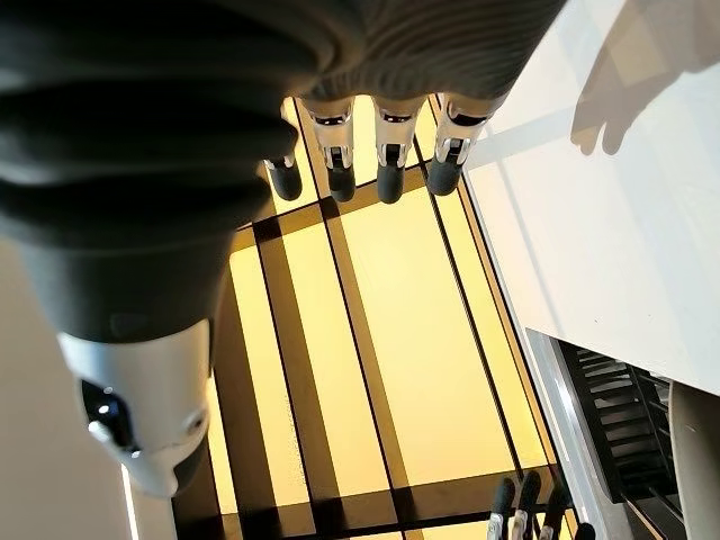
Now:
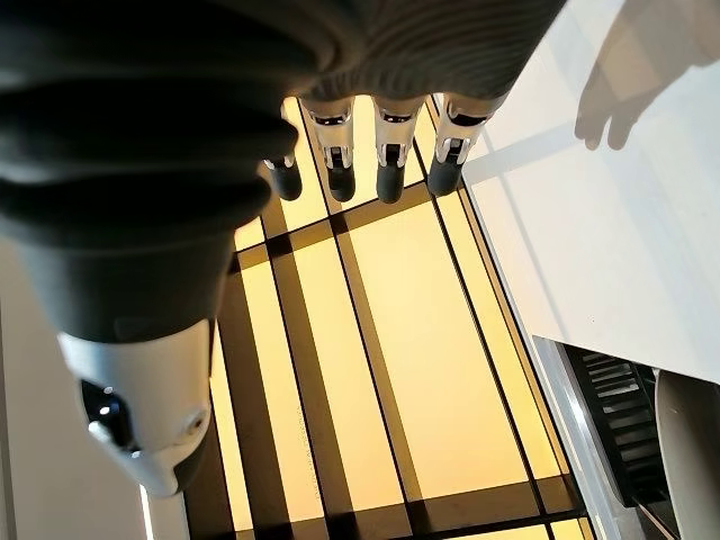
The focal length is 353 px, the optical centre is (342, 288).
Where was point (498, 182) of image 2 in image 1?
[497, 170]
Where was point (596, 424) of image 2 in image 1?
[587, 418]
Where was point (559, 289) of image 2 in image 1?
[558, 285]
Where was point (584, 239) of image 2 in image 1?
[592, 234]
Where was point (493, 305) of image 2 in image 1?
[485, 293]
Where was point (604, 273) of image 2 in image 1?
[613, 273]
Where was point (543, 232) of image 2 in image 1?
[544, 223]
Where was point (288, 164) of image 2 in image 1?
on the gripper
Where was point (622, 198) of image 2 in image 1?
[644, 191]
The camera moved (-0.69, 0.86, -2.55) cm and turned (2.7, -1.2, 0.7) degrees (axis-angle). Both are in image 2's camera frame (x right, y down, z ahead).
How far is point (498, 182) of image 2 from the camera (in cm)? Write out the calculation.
Same point in image 1: (497, 170)
Lens distortion: small
Corrected for the turn = (497, 170) rotated by (-2.7, 1.2, -0.7) degrees = (502, 185)
Disparity in x = 502 - 498 = 4 px, too small to triangulate
Estimated depth ~ 47.4 cm
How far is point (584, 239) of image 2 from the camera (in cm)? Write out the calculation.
Same point in image 1: (592, 234)
Lens distortion: small
Corrected for the turn = (592, 234) rotated by (-2.7, 1.2, -0.7) degrees = (601, 247)
Disparity in x = 601 - 584 = 17 px
Pixels from centre = 601 - 342 = 259 px
Depth = (focal length * move right - pixels from centre * move ahead) / disparity = (353 * (-0.69) - 259 * (-2.55)) / 17 = (-243.57 - (-660.45)) / 17 = 416.88 / 17 = 24.5 cm
